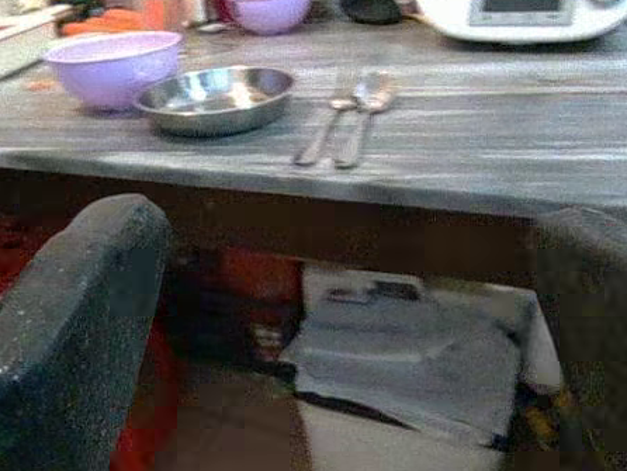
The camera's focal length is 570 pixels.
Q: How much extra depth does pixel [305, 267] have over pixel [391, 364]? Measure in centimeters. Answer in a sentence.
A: Pixel [305, 267] is more remote from the camera than pixel [391, 364] by 19.6 centimeters.
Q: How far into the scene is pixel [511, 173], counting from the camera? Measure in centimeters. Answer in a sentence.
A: Pixel [511, 173] has a depth from the camera of 40.4 centimeters.
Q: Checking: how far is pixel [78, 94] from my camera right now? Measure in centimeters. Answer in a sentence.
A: Pixel [78, 94] has a depth from the camera of 56.7 centimeters.
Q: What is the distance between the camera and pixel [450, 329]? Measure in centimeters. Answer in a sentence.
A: The camera is separated from pixel [450, 329] by 91.6 centimeters.
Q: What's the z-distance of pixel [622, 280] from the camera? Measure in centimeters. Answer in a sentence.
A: The camera is separated from pixel [622, 280] by 7.8 centimeters.
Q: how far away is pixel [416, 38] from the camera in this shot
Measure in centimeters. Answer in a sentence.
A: As far as I can tell, pixel [416, 38] is 79.3 centimeters from the camera.
